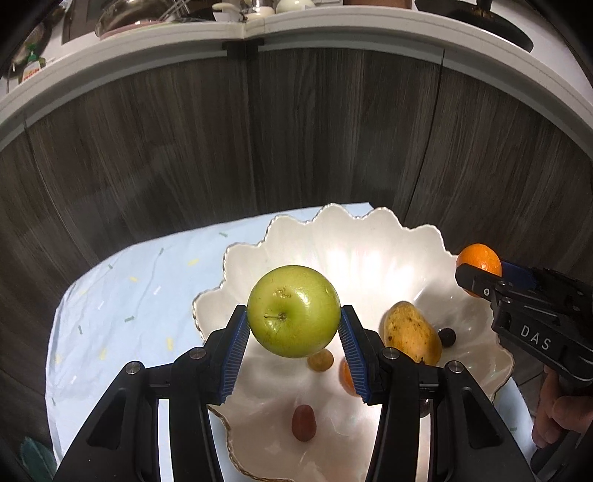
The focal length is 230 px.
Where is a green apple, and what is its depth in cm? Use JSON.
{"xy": [294, 310], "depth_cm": 9.7}
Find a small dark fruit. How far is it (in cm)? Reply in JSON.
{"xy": [447, 336], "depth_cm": 18.4}
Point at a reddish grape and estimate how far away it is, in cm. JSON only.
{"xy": [303, 423], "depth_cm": 13.7}
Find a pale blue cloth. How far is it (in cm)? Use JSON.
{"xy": [122, 293], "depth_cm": 23.7}
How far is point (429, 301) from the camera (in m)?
0.221
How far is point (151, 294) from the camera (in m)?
0.241
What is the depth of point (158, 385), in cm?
6.1
